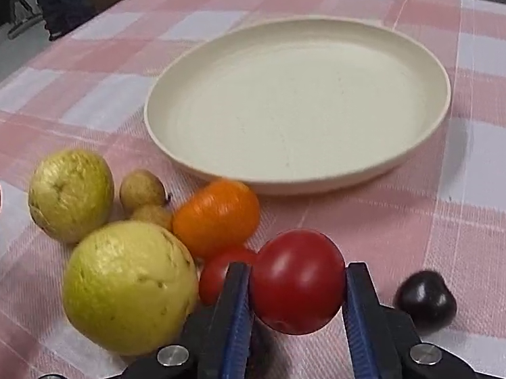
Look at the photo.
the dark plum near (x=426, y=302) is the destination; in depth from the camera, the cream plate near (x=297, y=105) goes closer
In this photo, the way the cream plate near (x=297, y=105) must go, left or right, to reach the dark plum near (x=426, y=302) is right.
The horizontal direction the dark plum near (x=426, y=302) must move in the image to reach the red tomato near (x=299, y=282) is left.
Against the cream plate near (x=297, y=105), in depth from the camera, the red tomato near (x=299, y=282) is closer.
